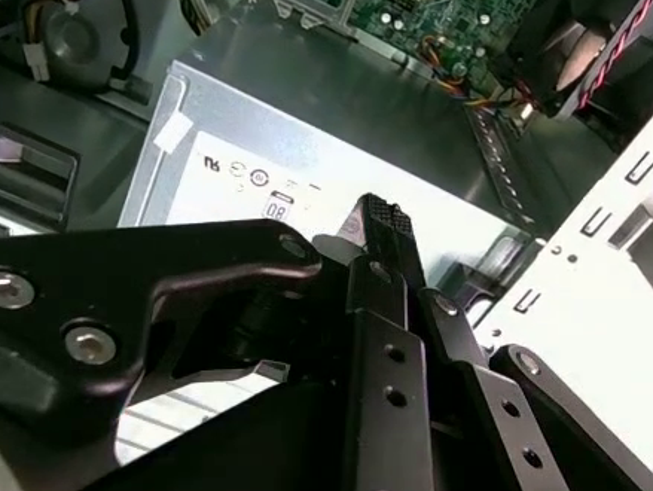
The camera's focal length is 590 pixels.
- Depth to the spot at pixel 625,424, please.
- 48.0 cm
- How far apart are the spot at pixel 29,430 and the spot at pixel 625,424 in real space, point to point?
- 51.9 cm
- Does the camera see the spot at pixel 375,100 at a greater distance than the spot at pixel 388,436?
- Yes
- Range to the spot at pixel 176,450?
- 7.1 cm
- Farther one, the spot at pixel 534,253 or the spot at pixel 29,430?
- The spot at pixel 534,253
- Please report the distance between the lens and the spot at pixel 377,210.
- 15.7 cm
